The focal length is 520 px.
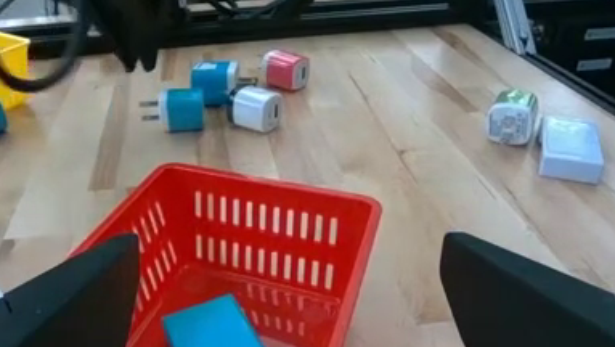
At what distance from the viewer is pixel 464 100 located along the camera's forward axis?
0.463 metres

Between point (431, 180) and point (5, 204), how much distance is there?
0.285m

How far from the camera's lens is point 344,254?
25.0cm

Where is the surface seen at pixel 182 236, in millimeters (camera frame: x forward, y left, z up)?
(271, 67, -34)

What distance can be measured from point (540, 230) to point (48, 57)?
511 millimetres

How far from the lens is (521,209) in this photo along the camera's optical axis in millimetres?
333

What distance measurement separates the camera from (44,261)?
281mm

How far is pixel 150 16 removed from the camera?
1.149 ft

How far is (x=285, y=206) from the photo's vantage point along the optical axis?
24.9cm

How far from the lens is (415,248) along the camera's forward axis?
0.301 meters

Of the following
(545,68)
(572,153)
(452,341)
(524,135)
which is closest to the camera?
(452,341)

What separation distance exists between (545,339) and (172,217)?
8.30 inches

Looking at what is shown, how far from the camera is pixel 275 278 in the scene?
267mm

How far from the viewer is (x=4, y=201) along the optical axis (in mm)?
326

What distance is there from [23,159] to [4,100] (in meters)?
0.101

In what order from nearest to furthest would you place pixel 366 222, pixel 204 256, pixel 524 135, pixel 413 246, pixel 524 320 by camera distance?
pixel 524 320, pixel 366 222, pixel 204 256, pixel 413 246, pixel 524 135

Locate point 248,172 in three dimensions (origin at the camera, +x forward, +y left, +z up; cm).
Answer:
(36.2, 4.2, 0.1)

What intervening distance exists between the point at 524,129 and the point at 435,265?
15.2 cm

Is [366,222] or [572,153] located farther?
[572,153]

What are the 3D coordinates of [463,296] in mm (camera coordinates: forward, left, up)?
(102, -29, -23)

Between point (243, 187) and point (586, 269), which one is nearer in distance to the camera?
point (243, 187)

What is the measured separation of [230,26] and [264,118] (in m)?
0.230
